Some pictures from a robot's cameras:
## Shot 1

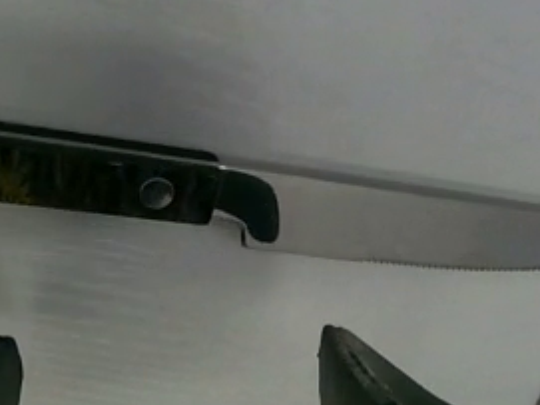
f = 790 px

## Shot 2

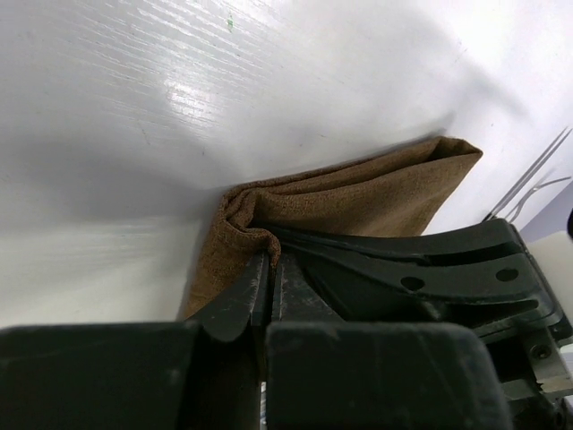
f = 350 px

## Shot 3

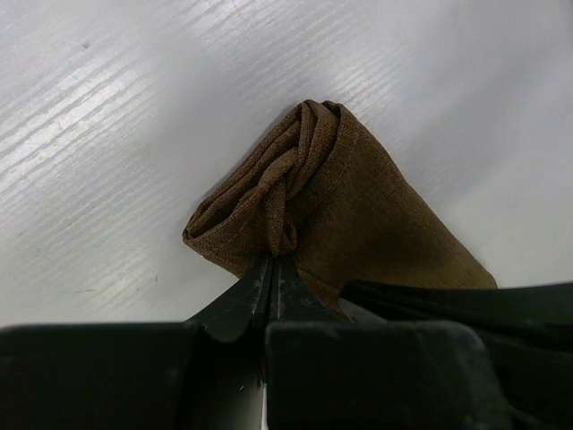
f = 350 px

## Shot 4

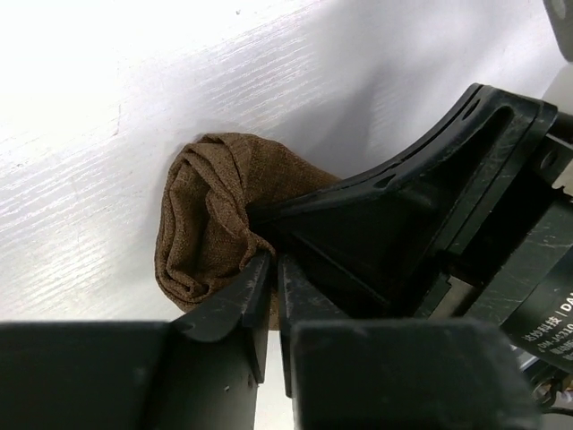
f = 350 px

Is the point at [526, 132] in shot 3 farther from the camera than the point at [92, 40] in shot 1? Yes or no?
yes
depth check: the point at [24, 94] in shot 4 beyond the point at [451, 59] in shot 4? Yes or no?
no
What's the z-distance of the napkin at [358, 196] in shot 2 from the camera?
around 0.179 m
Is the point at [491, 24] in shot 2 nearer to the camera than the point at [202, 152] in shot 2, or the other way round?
the point at [202, 152] in shot 2
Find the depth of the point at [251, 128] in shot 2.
around 0.132 m
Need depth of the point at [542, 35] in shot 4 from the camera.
around 0.201 m
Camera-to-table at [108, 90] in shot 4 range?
around 0.132 m
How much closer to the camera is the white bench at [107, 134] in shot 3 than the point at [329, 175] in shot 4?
0.039 m
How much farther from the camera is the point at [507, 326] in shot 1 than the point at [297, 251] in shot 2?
0.042 m
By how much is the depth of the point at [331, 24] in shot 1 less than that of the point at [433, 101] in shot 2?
0.046 m
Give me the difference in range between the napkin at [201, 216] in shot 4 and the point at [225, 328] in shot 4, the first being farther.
around 0.078 m
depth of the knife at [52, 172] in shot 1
around 0.138 m
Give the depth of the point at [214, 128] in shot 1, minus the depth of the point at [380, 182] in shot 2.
-0.038 m
